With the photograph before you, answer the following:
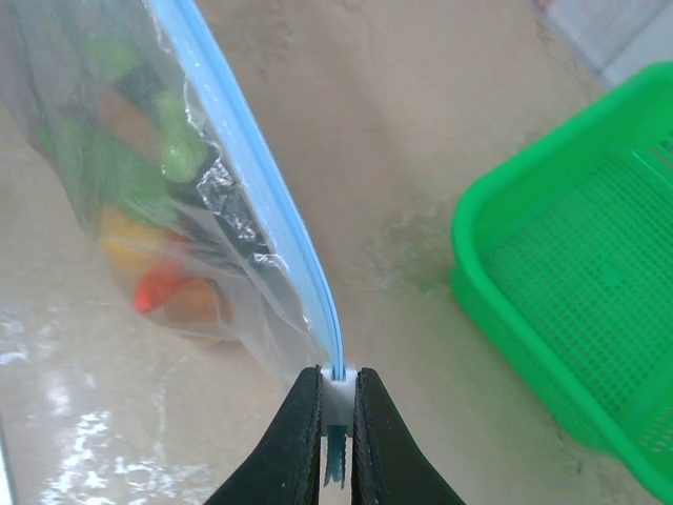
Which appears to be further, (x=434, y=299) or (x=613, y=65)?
(x=613, y=65)

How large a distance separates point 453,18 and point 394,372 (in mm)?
464

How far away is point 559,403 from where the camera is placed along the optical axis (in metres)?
0.31

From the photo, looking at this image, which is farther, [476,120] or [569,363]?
[476,120]

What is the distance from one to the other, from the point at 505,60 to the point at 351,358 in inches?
16.80

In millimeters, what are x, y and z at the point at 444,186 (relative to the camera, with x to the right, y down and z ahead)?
(113, -65, 424)

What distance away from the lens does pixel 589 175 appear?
17.96 inches

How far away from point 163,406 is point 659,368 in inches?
16.78

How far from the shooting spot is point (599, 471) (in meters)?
0.33

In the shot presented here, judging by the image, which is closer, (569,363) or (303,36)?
(569,363)

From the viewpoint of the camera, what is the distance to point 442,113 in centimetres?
46.6

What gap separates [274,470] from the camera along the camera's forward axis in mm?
55

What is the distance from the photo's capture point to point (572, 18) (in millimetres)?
573

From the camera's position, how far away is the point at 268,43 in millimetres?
467

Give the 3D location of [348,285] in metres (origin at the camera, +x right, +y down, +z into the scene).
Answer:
(0.013, 0.031, 0.364)

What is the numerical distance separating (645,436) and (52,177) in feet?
1.78

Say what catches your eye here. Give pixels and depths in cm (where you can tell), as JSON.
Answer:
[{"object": "basket", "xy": [573, 284], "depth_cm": 39.5}, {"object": "white slider", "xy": [337, 392], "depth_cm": 9.2}, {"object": "blue strip", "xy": [276, 216], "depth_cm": 9.7}, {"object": "bag", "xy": [137, 179]}]

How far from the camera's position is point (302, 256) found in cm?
9.6
